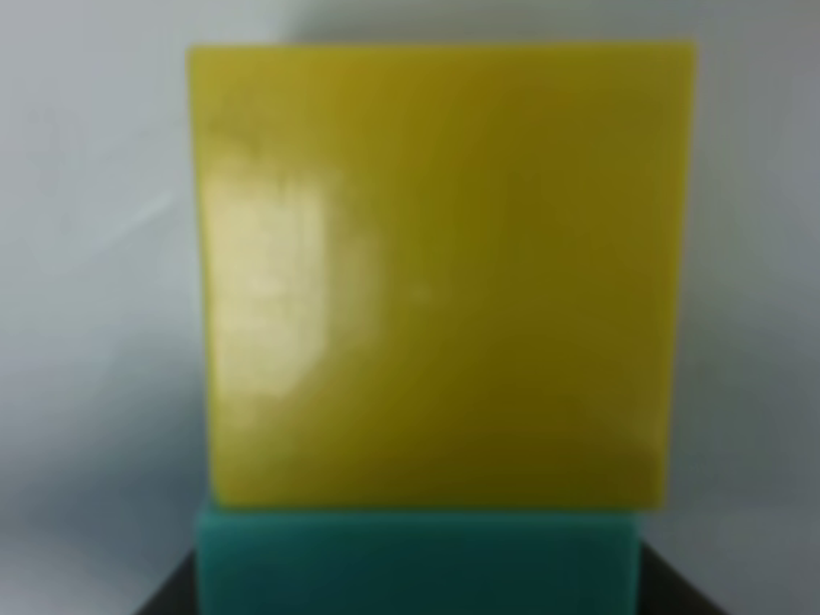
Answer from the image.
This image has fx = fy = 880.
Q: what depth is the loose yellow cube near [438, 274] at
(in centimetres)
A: 9 cm
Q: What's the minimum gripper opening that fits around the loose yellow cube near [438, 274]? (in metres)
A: 0.05 m
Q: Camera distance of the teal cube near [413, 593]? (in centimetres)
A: 9 cm
